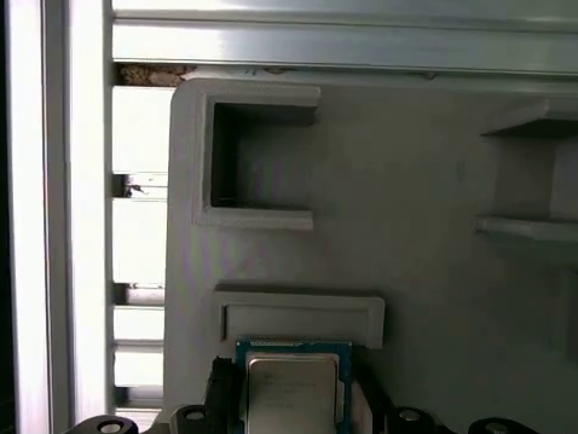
camera depth of the surface at (275, 173): 16.8cm.
depth to the cpu @ (293, 403): 15.5cm.
depth at the surface at (275, 421): 15.5cm.
the surface at (470, 362) depth value: 17.4cm.
the surface at (35, 24) depth: 16.6cm.
